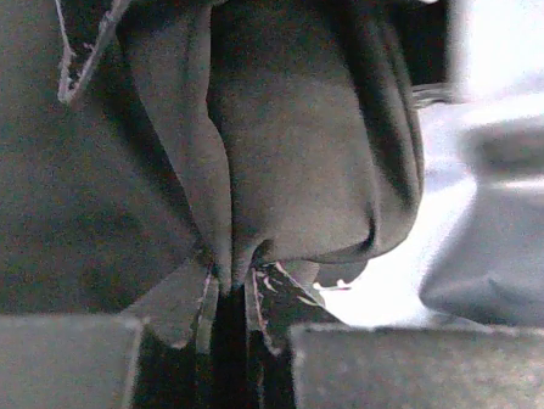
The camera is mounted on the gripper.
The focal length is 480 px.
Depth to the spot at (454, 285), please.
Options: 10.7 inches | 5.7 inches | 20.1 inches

10.7 inches

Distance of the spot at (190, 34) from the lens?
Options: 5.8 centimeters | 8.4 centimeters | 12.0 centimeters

12.0 centimeters

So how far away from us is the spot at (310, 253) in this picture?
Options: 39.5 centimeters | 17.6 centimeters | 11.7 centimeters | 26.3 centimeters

11.7 centimeters

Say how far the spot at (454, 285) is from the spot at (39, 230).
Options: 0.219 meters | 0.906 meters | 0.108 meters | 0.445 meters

0.219 meters

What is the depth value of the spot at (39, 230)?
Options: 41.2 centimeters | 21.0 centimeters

21.0 centimeters

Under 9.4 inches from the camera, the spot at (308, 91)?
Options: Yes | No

Yes

